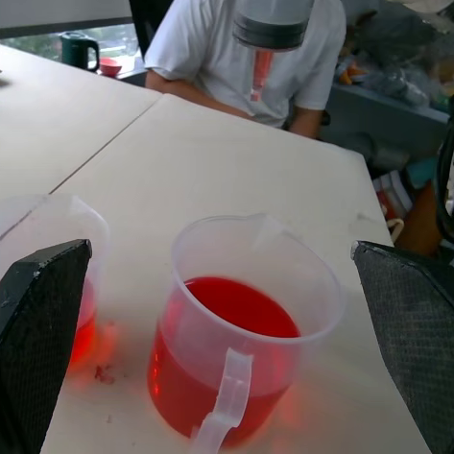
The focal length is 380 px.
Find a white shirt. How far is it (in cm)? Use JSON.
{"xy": [195, 48], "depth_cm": 89.5}
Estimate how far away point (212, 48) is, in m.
0.905
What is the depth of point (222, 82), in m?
0.947
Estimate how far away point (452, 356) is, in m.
0.064
